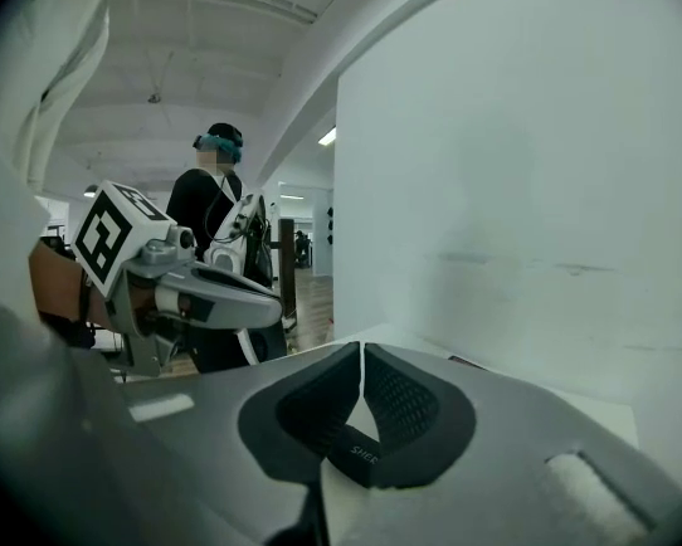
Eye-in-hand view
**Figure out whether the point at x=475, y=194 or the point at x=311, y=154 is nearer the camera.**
the point at x=475, y=194

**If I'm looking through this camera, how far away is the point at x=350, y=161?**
80.0 cm

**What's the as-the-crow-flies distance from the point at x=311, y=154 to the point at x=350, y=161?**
382.8 cm

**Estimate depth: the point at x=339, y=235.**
94.5 cm

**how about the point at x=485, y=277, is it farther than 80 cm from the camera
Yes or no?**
no

